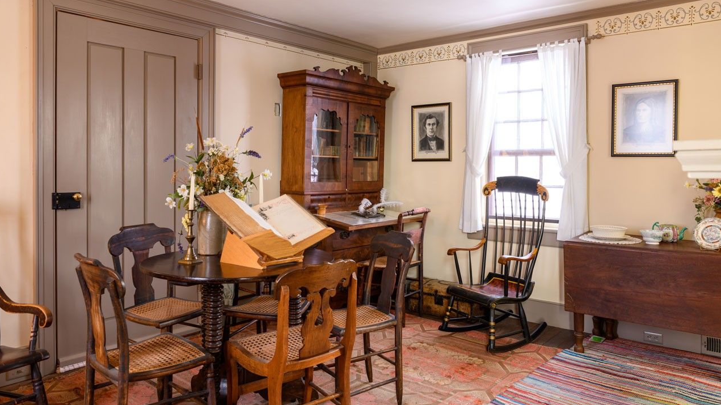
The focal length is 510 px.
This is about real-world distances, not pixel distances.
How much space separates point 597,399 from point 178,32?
3.72m

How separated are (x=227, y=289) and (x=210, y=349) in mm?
1636

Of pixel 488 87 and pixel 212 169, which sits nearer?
pixel 212 169

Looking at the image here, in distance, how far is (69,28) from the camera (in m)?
3.22

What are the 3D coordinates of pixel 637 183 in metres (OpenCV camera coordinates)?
(2.11, -0.15, 3.88)

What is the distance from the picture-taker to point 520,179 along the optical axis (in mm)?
4131

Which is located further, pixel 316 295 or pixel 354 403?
pixel 354 403

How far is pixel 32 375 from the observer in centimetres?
240

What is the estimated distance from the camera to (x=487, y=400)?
291 centimetres

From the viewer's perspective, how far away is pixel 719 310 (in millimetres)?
3068

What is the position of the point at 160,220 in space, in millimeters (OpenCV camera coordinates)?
(-1473, 129, 3745)

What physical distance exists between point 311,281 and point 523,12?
3.16 meters

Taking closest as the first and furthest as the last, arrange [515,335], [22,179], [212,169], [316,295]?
[316,295] → [212,169] → [22,179] → [515,335]

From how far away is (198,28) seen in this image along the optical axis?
3.90 m

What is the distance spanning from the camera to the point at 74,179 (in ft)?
10.8

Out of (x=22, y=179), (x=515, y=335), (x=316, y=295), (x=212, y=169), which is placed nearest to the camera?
(x=316, y=295)

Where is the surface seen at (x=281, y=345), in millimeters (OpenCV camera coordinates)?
(-320, 576, 2052)

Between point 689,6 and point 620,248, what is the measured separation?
6.03 ft

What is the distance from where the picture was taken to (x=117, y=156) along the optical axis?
3495 mm

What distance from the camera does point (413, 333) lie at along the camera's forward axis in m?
4.08

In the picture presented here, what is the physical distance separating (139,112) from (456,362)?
111 inches

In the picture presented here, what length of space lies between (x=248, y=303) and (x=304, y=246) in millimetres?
696

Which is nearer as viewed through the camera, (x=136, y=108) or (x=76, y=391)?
(x=76, y=391)
